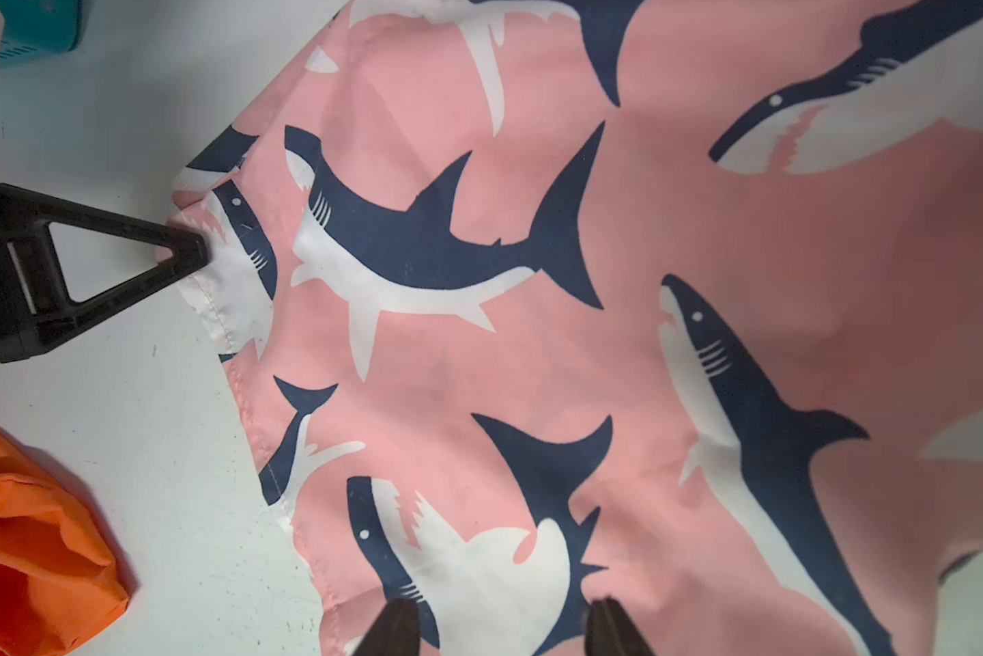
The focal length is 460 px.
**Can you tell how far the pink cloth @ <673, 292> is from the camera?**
16.4 cm

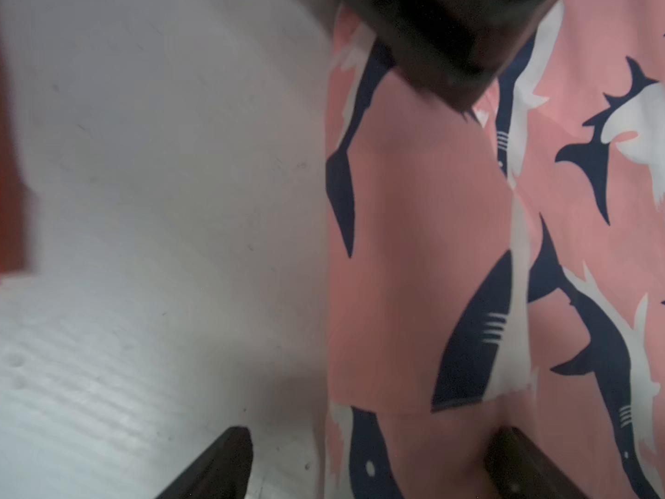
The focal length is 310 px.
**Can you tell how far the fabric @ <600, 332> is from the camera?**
18.2 cm

